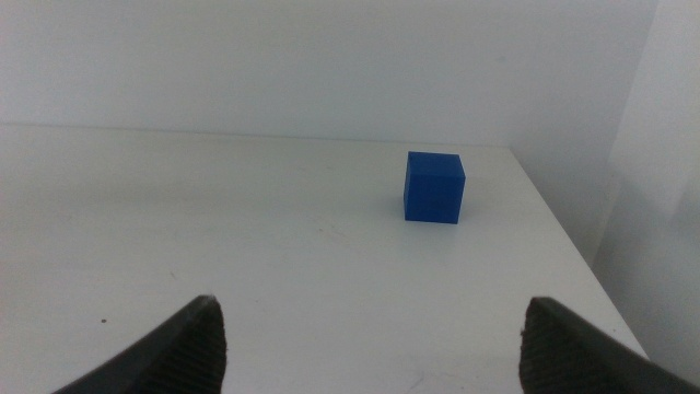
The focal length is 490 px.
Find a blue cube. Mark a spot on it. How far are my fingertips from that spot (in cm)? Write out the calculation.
Where the fingertips would meet: pixel (373, 333), depth ~ 11.9 cm
Blue cube: pixel (433, 189), depth ~ 45.2 cm
Ahead = object depth - fingertip depth = 45.2 - 11.9 = 33.3 cm
Right of the fingertips ~ 7.6 cm
Down from the fingertips ~ -4.1 cm
Distance = sqrt(ahead**2 + right**2 + down**2) = sqrt(33.3**2 + 7.6**2 + (-4.1)**2) = 34.4 cm
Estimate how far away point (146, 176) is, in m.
0.532
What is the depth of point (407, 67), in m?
0.604
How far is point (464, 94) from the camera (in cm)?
61.7
